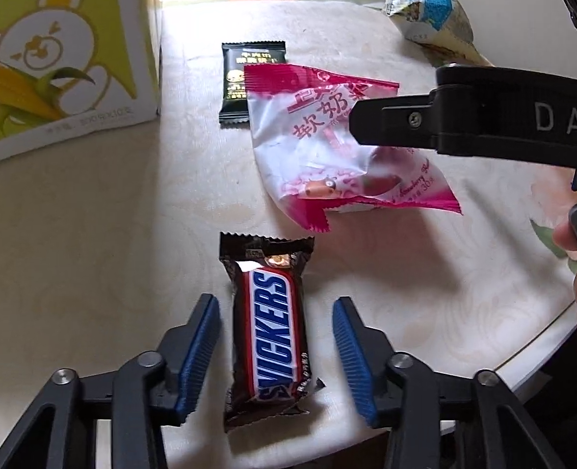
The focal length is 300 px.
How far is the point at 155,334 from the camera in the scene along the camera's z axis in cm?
11.6

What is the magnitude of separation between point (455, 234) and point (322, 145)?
95 mm

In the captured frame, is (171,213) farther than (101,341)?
Yes

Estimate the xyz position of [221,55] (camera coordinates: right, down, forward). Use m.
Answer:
(-0.054, -0.146, 0.212)

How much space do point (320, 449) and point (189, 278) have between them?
0.310ft

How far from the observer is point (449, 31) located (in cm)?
24.8

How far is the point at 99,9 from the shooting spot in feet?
0.30

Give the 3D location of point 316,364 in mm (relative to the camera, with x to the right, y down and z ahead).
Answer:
(12, 55, 120)

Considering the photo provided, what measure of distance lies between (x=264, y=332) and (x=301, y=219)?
5.1 cm

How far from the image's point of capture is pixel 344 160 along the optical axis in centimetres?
13.7

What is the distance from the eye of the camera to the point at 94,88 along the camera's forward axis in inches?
5.13

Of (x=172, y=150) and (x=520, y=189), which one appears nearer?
(x=172, y=150)

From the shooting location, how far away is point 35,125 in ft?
0.43

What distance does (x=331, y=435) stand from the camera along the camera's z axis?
10.4cm

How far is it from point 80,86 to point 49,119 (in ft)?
0.11

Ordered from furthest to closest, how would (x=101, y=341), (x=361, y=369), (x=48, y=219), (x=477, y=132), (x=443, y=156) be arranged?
(x=443, y=156) → (x=48, y=219) → (x=101, y=341) → (x=361, y=369) → (x=477, y=132)

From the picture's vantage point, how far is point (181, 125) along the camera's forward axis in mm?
171
